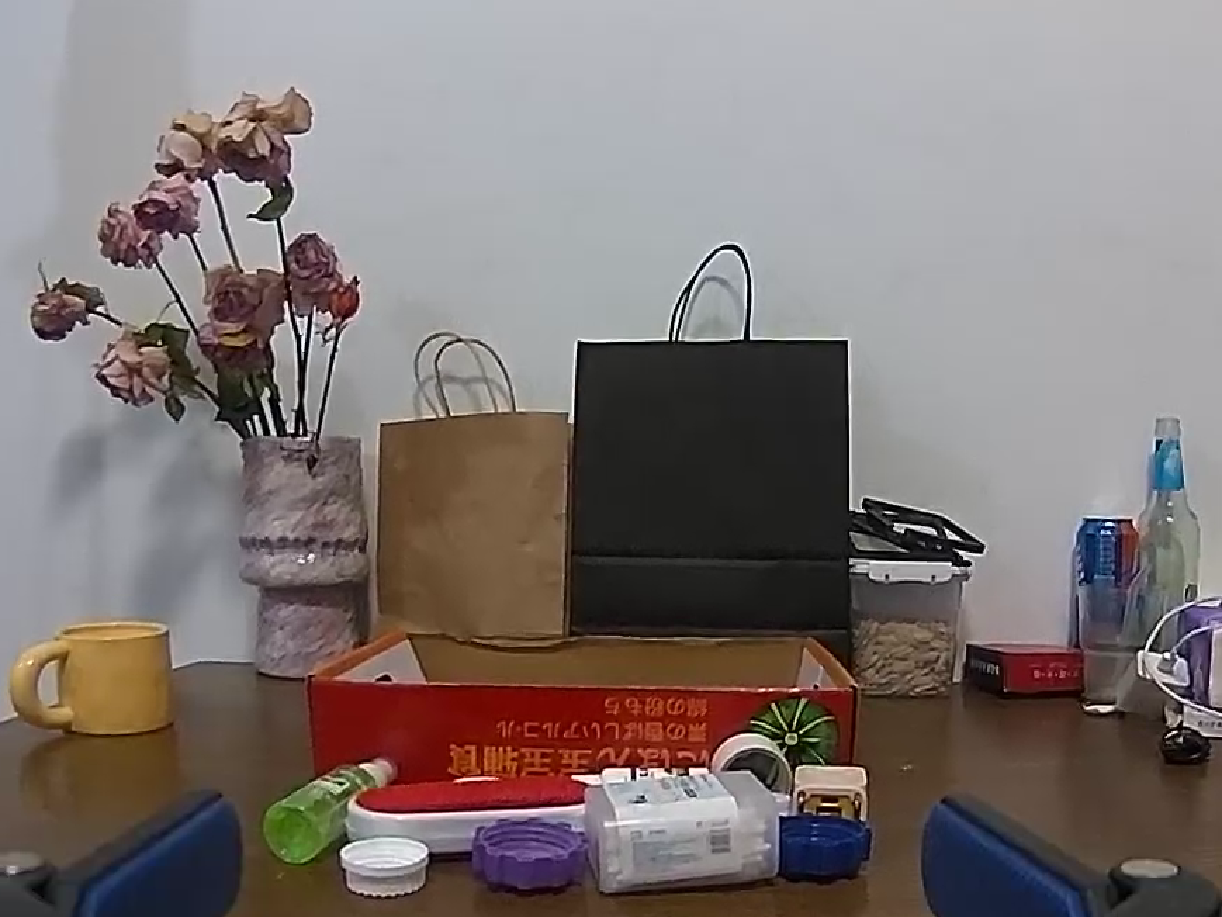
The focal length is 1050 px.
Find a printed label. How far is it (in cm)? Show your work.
Pixel: (684, 834)
Edges: (608, 830), (733, 826)
Span in pixels = √((733 - 608)² + (830 - 826)²) = 125 px
Actual span ≈ 5.7 cm
Depth = focal length × actual span / span in pixels = 1050 × 5.7 / 125 = 47.9 cm
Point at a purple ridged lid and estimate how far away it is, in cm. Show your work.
Pixel: (532, 855)
Edges: (471, 856), (587, 856)
Span in pixels = 587 - 471 = 116 px
Actual span ≈ 5.3 cm
Depth = focal length × actual span / span in pixels = 1050 × 5.3 / 116 = 48.0 cm
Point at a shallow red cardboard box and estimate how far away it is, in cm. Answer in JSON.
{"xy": [585, 729], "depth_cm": 60.0}
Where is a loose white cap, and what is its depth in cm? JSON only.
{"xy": [384, 865], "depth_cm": 45.9}
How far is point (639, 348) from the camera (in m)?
0.96
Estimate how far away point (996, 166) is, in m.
0.99
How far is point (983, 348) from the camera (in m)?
1.00
